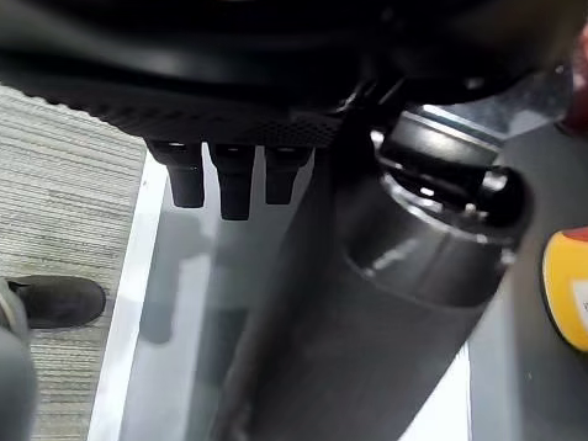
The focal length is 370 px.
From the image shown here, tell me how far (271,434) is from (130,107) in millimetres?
93

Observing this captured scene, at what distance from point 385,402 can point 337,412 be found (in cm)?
1.3

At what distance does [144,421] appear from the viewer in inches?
6.40

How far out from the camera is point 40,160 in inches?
21.78

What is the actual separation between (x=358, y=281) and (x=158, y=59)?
0.055m

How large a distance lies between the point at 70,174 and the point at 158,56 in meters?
0.611

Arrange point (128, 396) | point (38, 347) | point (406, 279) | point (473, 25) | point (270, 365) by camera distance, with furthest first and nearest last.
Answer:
point (38, 347) → point (128, 396) → point (270, 365) → point (406, 279) → point (473, 25)

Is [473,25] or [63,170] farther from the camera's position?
[63,170]

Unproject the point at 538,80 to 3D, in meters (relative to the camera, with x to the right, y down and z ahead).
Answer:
(0.045, -0.026, 0.071)

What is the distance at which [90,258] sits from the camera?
1.868ft

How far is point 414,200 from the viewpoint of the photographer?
76mm

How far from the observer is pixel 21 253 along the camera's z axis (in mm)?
530

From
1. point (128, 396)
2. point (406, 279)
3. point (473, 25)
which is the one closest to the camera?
point (473, 25)

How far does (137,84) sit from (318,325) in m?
0.063

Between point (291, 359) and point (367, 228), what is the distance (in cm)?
4.2

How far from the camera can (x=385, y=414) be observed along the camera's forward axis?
0.313ft

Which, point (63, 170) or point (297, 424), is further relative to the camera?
point (63, 170)

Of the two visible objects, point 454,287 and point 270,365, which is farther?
point 270,365

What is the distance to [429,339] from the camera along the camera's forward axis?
0.082m

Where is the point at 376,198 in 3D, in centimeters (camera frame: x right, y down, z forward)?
(1.6, -0.4, 7.6)

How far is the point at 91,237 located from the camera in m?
0.573

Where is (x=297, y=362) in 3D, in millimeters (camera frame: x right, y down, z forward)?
(1, 35, 95)

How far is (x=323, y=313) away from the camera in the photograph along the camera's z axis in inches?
3.38
